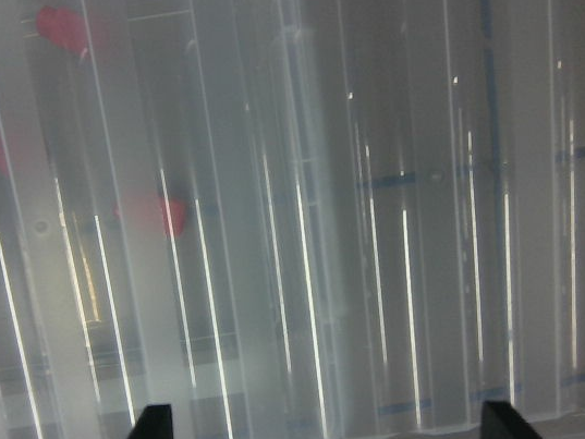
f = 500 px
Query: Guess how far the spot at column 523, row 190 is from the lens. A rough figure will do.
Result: About 13 inches from the camera.
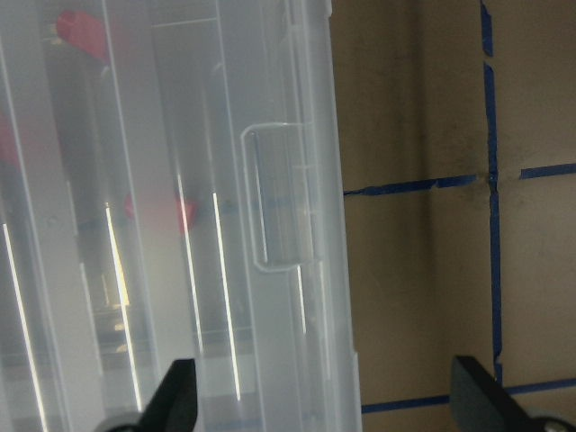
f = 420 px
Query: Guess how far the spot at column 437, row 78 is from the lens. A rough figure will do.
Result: About 16 inches from the camera.
